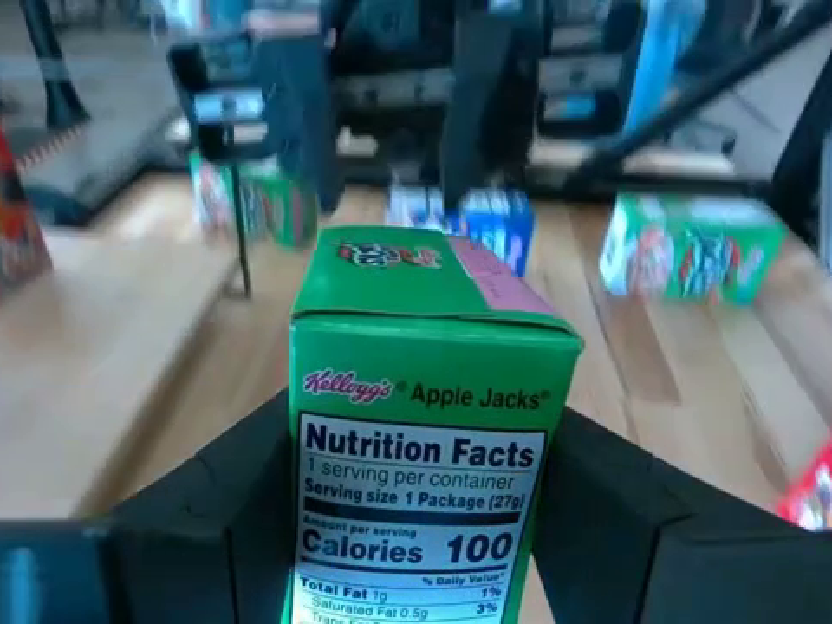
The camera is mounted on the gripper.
For the green box at (692, 245), the width is 3.4 inches.
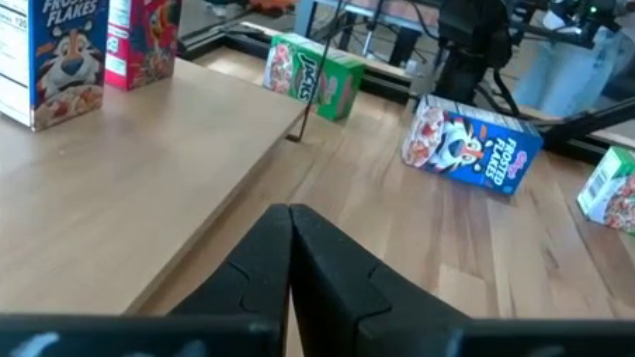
For the blue cereal box at (475, 145), the width is 3.0 inches.
